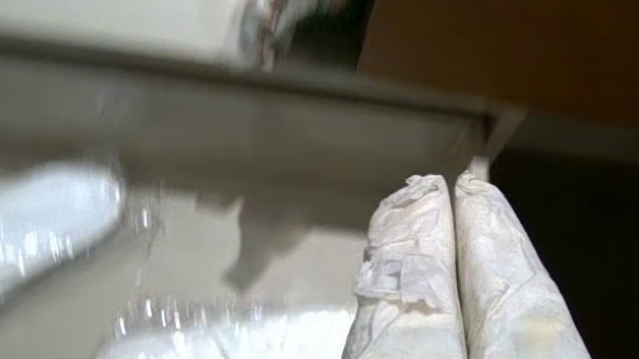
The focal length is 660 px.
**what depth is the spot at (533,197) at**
Depth: 1.192 metres.

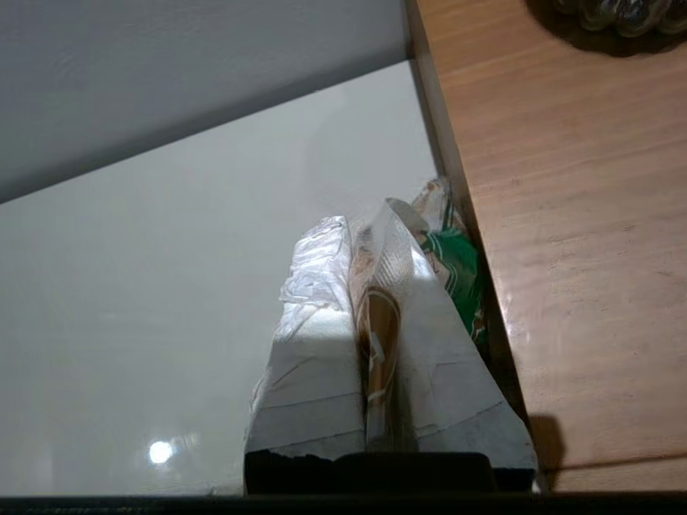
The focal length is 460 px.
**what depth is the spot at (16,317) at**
Depth: 0.478 metres.

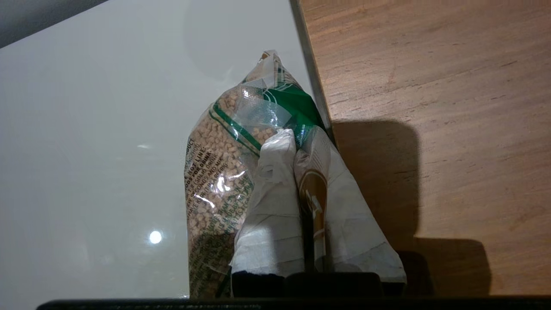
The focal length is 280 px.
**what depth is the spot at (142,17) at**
Depth: 0.284 metres.

